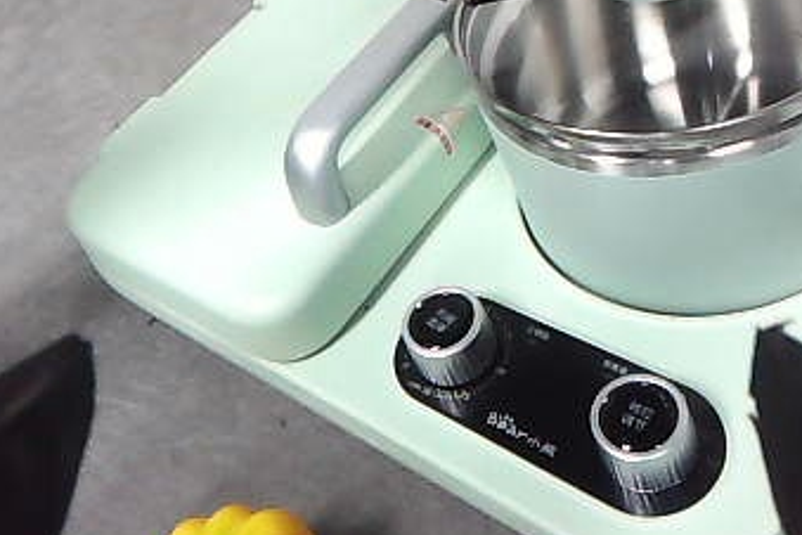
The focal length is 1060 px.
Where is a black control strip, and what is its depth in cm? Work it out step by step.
Position in the image: (531, 403)
Endpoints: (531, 462), (590, 344)
Apparent size = √((590 − 531)² + (462 − 344)²) = 132 px
Real size ≈ 4.9 cm
Depth = focal length × real size ÷ apparent size = 1060 × 4.9 ÷ 132 = 39.3 cm
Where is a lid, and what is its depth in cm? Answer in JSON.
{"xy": [630, 107], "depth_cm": 40.6}
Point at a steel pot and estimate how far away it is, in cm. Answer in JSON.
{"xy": [663, 195], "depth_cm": 35.0}
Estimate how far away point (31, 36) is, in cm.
80.9
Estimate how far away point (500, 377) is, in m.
0.400
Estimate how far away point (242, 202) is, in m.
0.466
